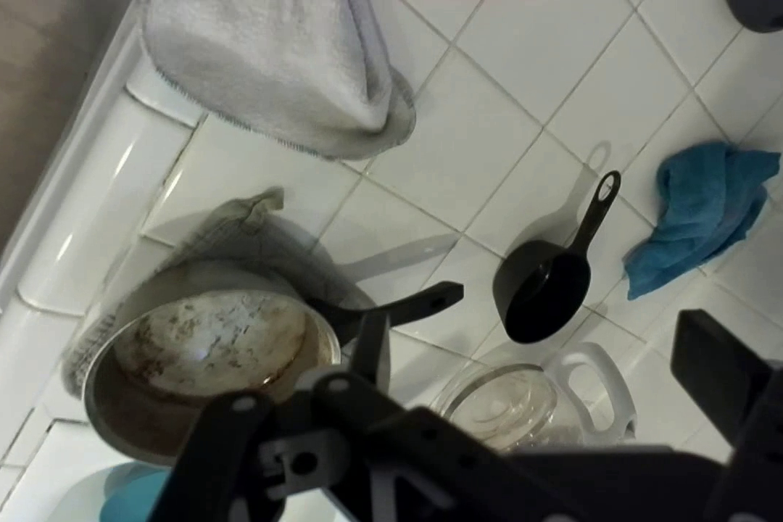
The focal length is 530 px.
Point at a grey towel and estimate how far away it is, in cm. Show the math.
Location: (279, 72)
Edges: (168, 80), (406, 80)
Size in the image = 406 − 168 = 238 px
Real size ≈ 15.2 cm
Distance from the camera = focal length × real size ÷ size in the image = 530 × 15.2 ÷ 238 = 33.8 cm
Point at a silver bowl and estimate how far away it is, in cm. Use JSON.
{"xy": [207, 355], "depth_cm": 42.7}
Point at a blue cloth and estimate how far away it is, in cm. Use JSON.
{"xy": [700, 210], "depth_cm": 51.4}
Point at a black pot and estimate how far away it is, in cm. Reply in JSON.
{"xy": [544, 294], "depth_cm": 55.2}
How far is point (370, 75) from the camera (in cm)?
34.4
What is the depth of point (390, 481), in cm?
9.5
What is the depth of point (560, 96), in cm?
43.6
